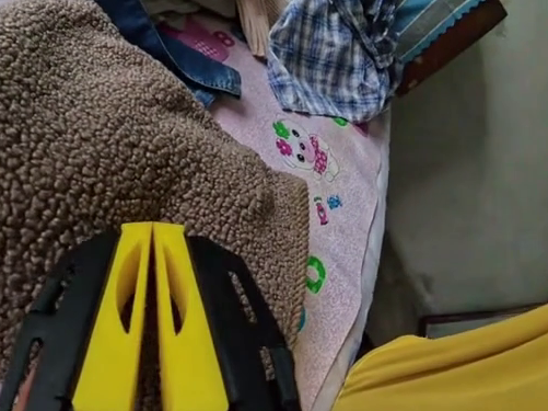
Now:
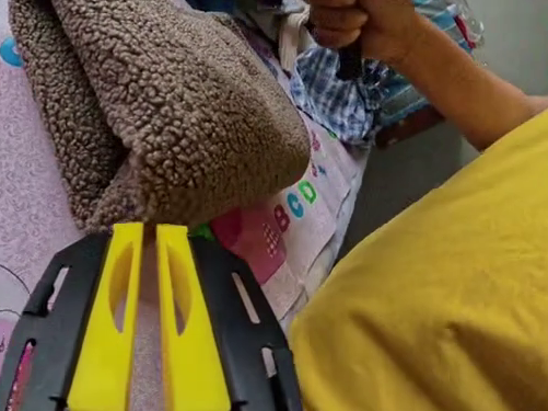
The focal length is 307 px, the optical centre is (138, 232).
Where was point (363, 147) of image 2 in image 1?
[383, 113]
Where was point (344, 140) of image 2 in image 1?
[358, 122]
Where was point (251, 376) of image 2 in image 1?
on the gripper
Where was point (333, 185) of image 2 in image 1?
[352, 215]
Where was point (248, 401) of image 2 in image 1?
on the gripper
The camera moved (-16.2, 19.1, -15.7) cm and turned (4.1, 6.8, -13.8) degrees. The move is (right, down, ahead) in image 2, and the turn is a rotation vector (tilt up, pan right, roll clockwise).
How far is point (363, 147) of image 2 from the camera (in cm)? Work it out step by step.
Match in image 1: (383, 113)
Lens distortion: too large to triangulate
Depth ≈ 95.9 cm
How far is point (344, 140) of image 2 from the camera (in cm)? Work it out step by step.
Match in image 1: (358, 122)
Lens distortion: too large to triangulate
Depth ≈ 79.7 cm
